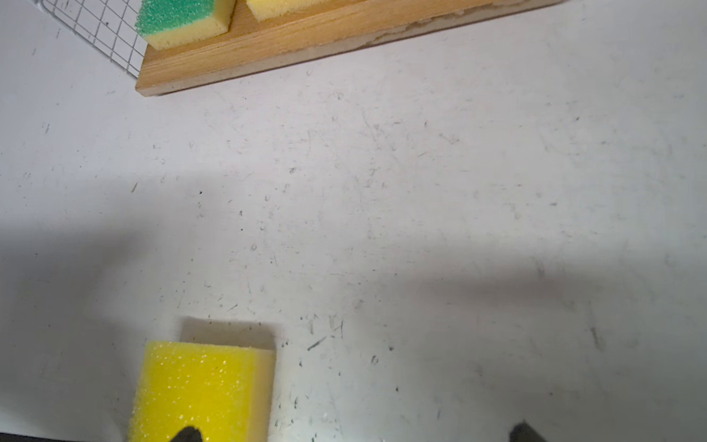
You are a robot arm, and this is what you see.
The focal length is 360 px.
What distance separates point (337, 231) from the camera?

19.3 centimetres

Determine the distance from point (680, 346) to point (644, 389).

1.9 centimetres

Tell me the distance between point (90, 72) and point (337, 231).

31.4 centimetres

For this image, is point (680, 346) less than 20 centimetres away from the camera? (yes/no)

Yes

